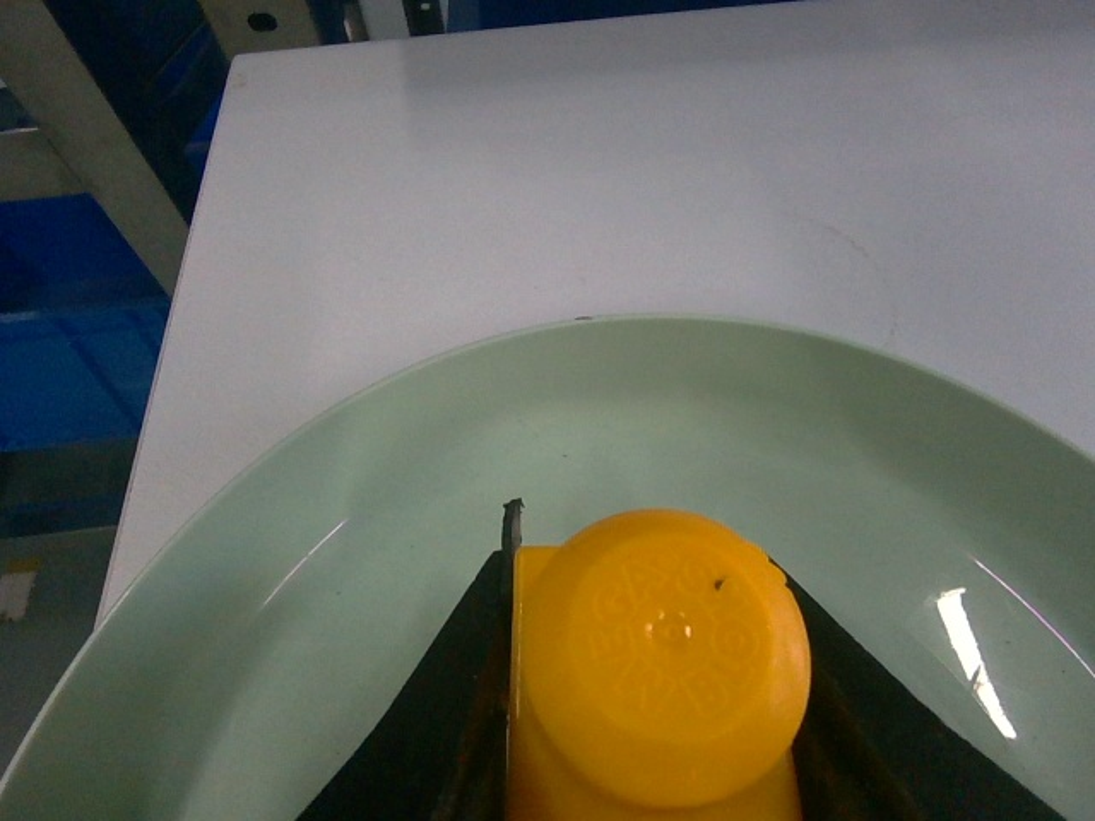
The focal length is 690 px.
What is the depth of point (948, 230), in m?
0.173
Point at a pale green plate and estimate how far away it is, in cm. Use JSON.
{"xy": [344, 515], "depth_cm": 12.5}
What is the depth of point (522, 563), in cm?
8.2
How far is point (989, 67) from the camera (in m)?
0.207
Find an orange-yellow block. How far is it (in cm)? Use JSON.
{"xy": [659, 686], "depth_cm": 6.6}
